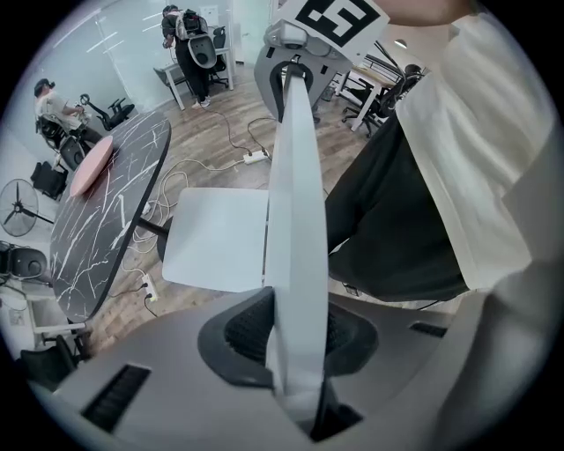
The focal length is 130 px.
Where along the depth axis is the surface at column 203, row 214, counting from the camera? The depth is 46.5 cm.
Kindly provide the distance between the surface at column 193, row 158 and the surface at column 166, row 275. Looks like 117.3 cm.
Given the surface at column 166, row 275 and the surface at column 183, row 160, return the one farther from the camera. The surface at column 183, row 160 is more distant.
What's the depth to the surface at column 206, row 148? That's 112.0 cm.
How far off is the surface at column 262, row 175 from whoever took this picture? The camera is 105.6 cm from the surface at column 262, row 175.
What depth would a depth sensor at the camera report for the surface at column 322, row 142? Depth: 128.0 cm.
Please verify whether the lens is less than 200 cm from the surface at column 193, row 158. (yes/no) Yes
